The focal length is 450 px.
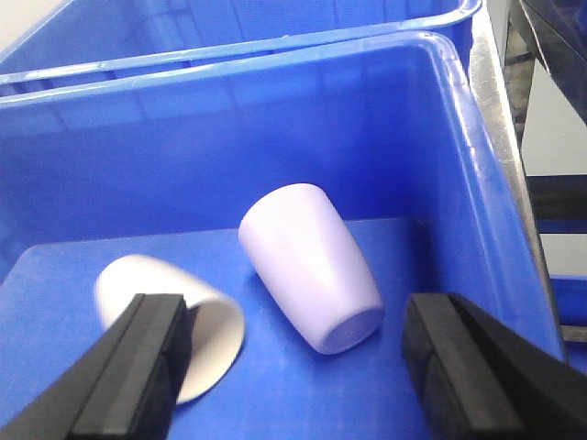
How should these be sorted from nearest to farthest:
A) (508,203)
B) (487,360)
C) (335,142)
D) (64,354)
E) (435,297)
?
(487,360), (435,297), (508,203), (335,142), (64,354)

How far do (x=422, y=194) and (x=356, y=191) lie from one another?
0.171 feet

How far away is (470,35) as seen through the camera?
1.009 ft

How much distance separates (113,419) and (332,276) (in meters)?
0.223

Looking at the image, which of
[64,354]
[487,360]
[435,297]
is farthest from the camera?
[64,354]

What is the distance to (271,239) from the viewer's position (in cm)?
31.2

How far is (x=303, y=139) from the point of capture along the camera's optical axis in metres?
0.335

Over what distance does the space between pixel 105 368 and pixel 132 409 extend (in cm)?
1.3

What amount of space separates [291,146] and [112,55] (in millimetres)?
347

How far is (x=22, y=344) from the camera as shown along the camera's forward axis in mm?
381

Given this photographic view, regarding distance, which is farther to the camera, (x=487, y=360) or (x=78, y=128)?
(x=78, y=128)

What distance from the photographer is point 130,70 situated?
0.354 m

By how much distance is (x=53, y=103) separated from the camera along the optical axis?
33.5 centimetres

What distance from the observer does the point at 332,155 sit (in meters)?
0.343

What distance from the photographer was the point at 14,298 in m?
0.418

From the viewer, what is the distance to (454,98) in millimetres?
230

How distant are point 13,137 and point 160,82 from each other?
0.465ft

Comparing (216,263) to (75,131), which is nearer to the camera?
(75,131)

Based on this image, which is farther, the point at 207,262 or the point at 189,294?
the point at 207,262

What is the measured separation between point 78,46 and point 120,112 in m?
0.239

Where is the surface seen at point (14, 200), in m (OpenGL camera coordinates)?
(-0.253, 0.003, -0.415)

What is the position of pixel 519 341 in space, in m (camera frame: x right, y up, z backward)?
(0.043, -0.026, -0.086)

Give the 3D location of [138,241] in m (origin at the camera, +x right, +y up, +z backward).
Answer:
(-0.146, -0.036, -0.433)
